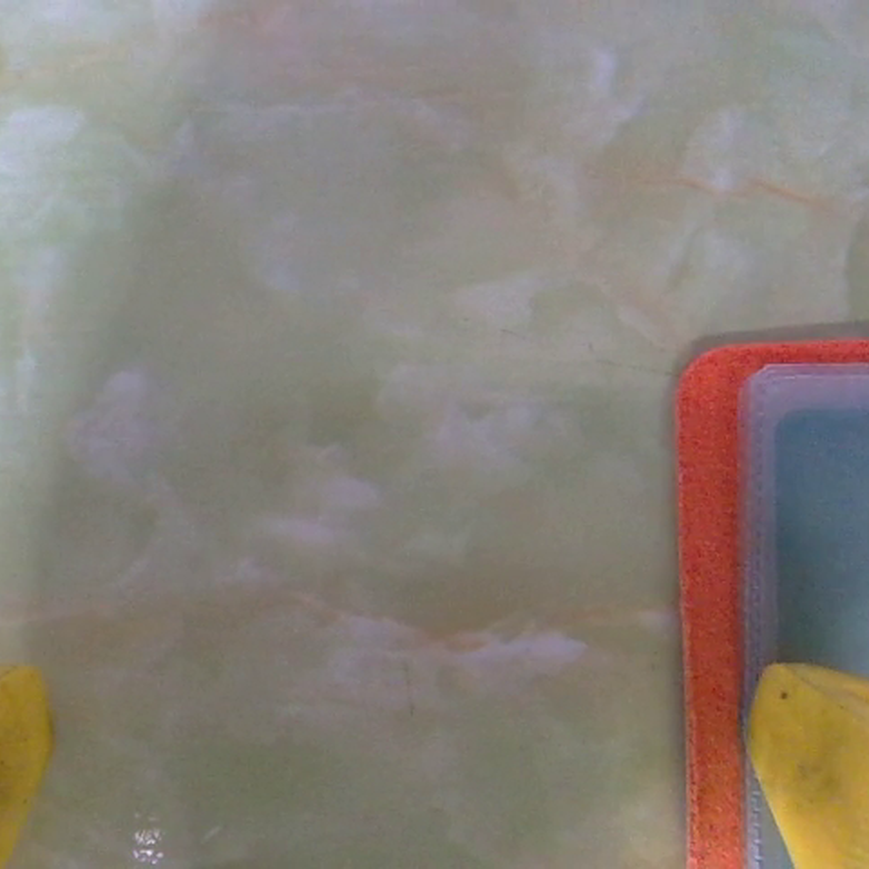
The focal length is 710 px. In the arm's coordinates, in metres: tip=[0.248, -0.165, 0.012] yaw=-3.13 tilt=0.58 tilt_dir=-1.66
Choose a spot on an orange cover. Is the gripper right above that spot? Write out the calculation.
Orange cover: at (708, 451)
Spot straight below the gripper: (396, 652)
Error right in the image ≈ 0.043 m
Error up in the image ≈ 0.028 m
Image right, in the arm's axes = (cos(yaw), sin(yaw)) = (cos(-3.13), sin(-3.13)) = (-1.000, -0.012)
Image up, in the arm's axes = (-sin(yaw), cos(yaw)) = (0.012, -1.000)
Move = error right × image right + error up × image up = 0.043 × (-1.000, -0.012) + 0.028 × (0.012, -1.000) = (-0.043, -0.029) m
New position = tip + move = (0.248, -0.165) + (-0.043, -0.029) = (0.205, -0.194) m
Length of the move = √((-0.043)² + (-0.029)²) = 0.052 m
Lined up (within 0.02 m)? 0.052 ≥ 0.02, so no
